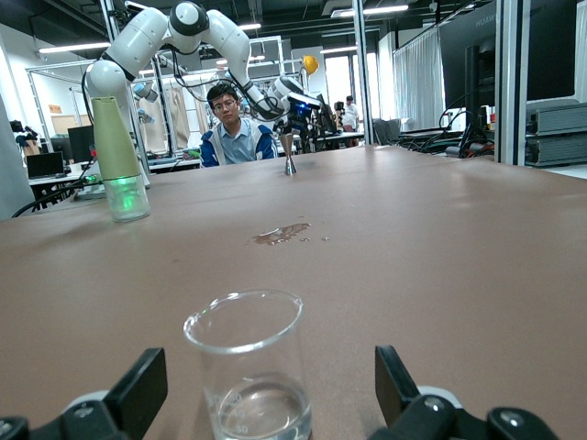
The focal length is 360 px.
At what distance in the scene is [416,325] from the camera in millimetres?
228

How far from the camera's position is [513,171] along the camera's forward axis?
2.171 feet

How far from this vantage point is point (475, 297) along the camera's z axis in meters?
0.252

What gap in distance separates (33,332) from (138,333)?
9.8 cm

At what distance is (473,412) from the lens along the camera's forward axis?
0.157 m

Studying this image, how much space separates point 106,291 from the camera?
14.02 inches

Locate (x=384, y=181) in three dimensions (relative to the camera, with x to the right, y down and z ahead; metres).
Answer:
(0.194, -0.088, 0.773)

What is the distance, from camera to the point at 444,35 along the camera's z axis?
4.397ft

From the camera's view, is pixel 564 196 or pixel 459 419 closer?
pixel 459 419

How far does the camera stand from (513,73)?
63.6 cm

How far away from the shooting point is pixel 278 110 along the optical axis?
1.111m

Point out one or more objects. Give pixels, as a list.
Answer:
- clear glass beaker (248, 367)

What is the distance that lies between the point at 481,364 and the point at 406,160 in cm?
94.1

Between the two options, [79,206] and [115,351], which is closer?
[115,351]

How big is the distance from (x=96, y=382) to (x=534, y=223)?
431 mm

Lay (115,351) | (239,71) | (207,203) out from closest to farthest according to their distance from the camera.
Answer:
(115,351) < (207,203) < (239,71)

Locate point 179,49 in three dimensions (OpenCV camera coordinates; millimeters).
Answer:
(-371, -548, 1125)

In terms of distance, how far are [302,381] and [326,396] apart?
1.8 cm
